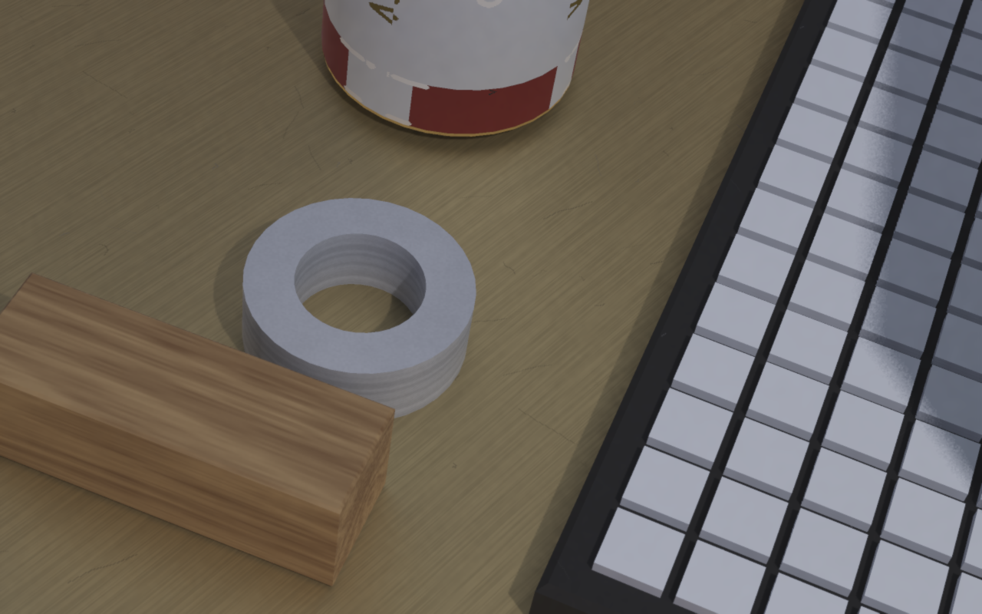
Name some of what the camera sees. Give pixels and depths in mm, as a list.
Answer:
- block (189, 428): 359 mm

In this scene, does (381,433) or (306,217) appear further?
(306,217)

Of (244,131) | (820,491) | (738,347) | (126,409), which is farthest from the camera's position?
(244,131)

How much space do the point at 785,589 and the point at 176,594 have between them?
133 mm

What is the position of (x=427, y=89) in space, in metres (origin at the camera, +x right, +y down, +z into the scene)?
(-0.017, -0.059, 0.454)

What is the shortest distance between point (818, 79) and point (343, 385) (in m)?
0.18

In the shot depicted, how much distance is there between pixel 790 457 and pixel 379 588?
100 mm

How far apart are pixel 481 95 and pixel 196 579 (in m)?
0.16

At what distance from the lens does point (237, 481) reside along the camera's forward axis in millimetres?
356

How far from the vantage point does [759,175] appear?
45.7cm

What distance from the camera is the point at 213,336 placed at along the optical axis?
1.362ft

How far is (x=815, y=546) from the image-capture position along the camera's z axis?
376mm

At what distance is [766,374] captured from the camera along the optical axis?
407 mm

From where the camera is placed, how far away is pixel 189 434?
14.11 inches

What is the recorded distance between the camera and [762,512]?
380mm

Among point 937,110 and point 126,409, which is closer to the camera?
point 126,409

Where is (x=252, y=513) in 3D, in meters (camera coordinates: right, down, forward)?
(-0.052, 0.045, 0.363)

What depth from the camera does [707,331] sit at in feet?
1.36
